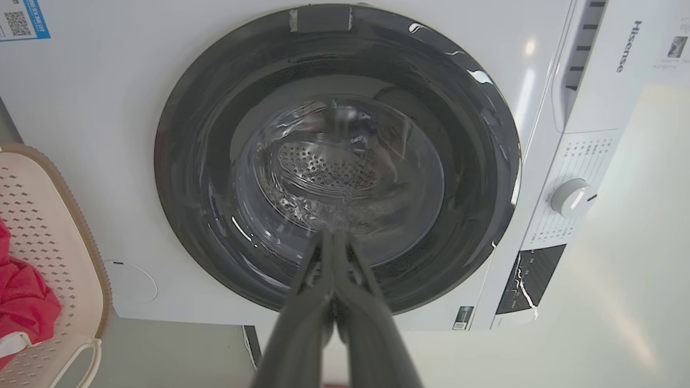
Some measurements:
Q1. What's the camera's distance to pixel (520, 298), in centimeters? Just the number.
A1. 62.7

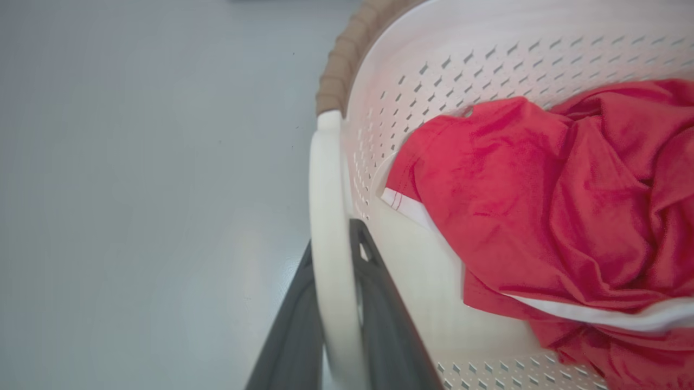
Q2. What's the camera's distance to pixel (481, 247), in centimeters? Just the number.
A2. 19.2

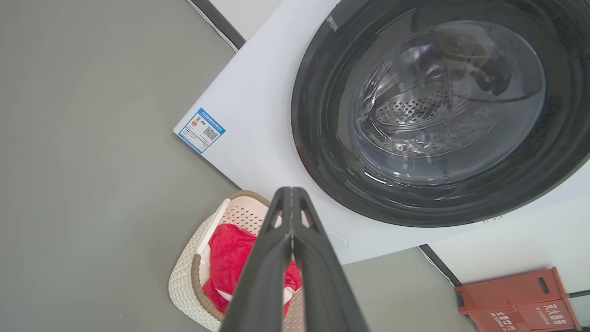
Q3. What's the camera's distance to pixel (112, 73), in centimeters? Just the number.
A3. 56.1

